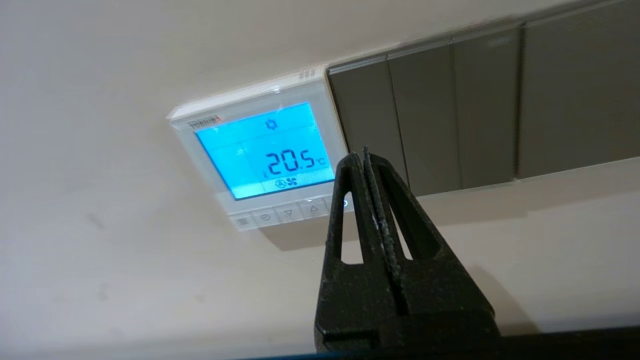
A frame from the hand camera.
<question>What distance is the buttons @ (282,214) from the camera at?</question>
<answer>Approx. 22.7 cm.</answer>
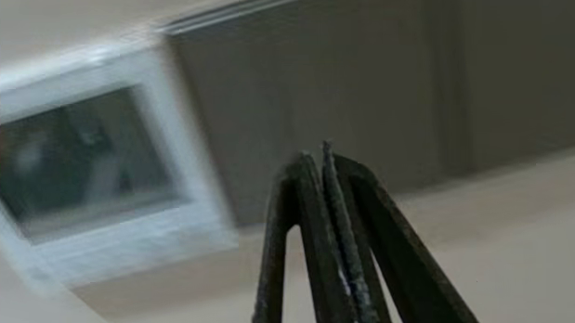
<question>What distance is the switch plates @ (314,79) from the camera at?</question>
<answer>Approx. 22.0 cm.</answer>
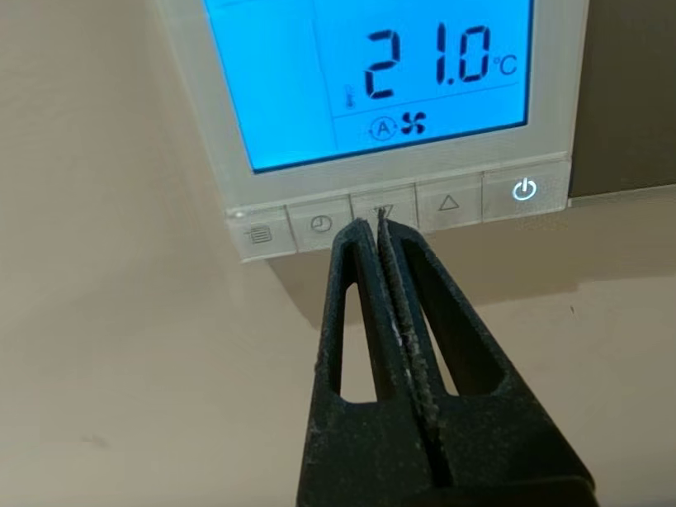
<question>What distance is the spot at pixel (273,398) from the camera at?</question>
<answer>Approx. 23.2 cm.</answer>
